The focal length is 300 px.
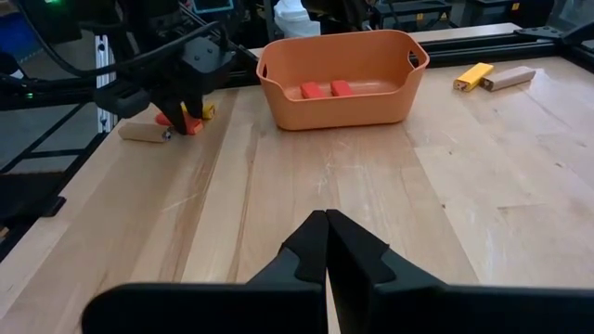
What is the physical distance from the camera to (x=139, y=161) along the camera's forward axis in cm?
38.2

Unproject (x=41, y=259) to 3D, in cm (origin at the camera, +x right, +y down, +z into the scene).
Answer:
(-24.2, 8.4, 27.9)

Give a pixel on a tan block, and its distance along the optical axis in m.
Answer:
[145,133], 0.413 m

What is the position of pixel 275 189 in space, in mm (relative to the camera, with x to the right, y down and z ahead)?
(-25, 21, 318)

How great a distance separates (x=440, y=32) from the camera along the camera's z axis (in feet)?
1.97

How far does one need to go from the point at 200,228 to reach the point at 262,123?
0.604 ft

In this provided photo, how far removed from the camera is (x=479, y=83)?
43.7 centimetres

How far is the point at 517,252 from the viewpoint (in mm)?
235

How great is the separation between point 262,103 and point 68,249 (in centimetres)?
30.3

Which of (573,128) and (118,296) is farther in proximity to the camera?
(573,128)

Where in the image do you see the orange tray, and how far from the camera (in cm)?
(340, 80), 46.9 cm

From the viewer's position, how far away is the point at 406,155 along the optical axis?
0.34 meters

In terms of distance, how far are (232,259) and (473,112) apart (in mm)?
347

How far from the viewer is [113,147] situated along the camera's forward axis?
0.42 meters

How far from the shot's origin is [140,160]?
38.2cm

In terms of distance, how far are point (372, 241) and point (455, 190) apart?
252mm

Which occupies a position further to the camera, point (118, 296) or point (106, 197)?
point (106, 197)

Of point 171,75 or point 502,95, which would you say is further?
point 502,95

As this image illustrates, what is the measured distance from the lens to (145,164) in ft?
1.23
